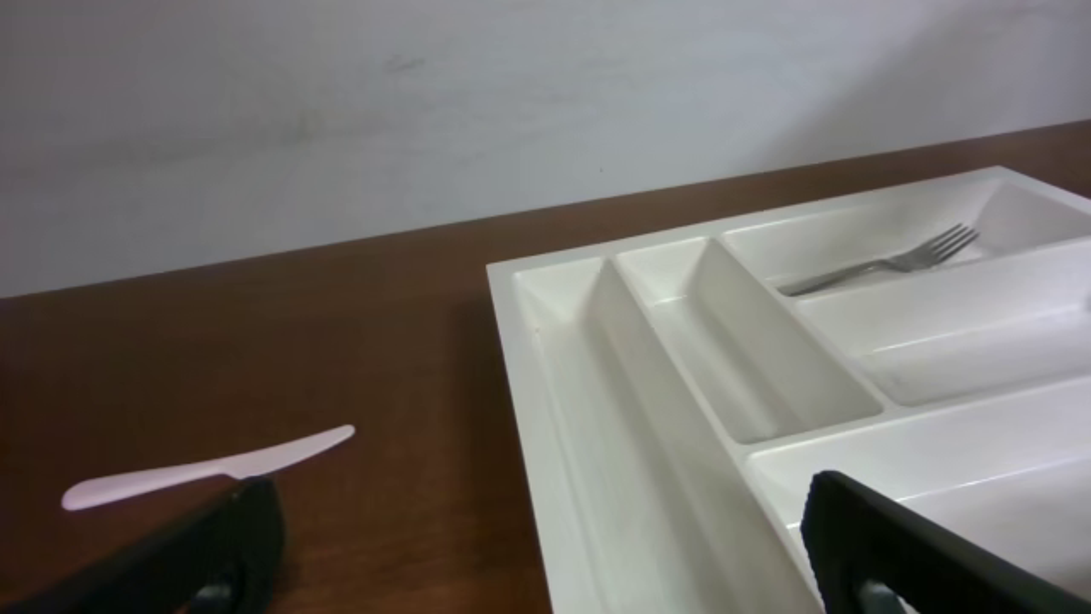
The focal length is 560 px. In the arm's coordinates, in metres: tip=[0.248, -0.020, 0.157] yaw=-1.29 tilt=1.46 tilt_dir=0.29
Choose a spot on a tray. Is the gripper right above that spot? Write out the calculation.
Tray: at (842, 369)
Where the gripper would land: below the image
Gap right in the image ≈ 0.141 m
Gap up in the image ≈ 0.162 m
Image right, in the arm's axes = (cos(yaw), sin(yaw)) = (cos(-1.29), sin(-1.29)) = (0.277, -0.961)
Image up, in the arm's axes = (-sin(yaw), cos(yaw)) = (0.961, 0.277)
Move = gap right × image right + gap up × image up = 0.141 × (0.277, -0.961) + 0.162 × (0.961, 0.277) = (0.195, -0.091) m
Goal = tip + move = (0.248, -0.020) + (0.195, -0.091) = (0.443, -0.111) m
Distance to move = √(0.195² + (-0.091)²) = 0.215 m
Lined up (within 0.02 m)? 0.215 ≥ 0.02, so no
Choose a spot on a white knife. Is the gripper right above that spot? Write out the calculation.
White knife: at (96, 492)
Where the gripper would land: below the image
Gap right in the image ≈ -0.298 m
Gap up in the image ≈ 0.160 m
Image right, in the arm's axes = (cos(yaw), sin(yaw)) = (cos(-1.29), sin(-1.29)) = (0.277, -0.961)
Image up, in the arm's axes = (-sin(yaw), cos(yaw)) = (0.961, 0.277)
Move = gap right × image right + gap up × image up = -0.298 × (0.277, -0.961) + 0.160 × (0.961, 0.277) = (0.071, 0.331) m
Goal = tip + move = (0.248, -0.020) + (0.071, 0.331) = (0.319, 0.311) m
Distance to move = √(0.071² + 0.331²) = 0.339 m
Lined up (within 0.02 m)? 0.339 ≥ 0.02, so no
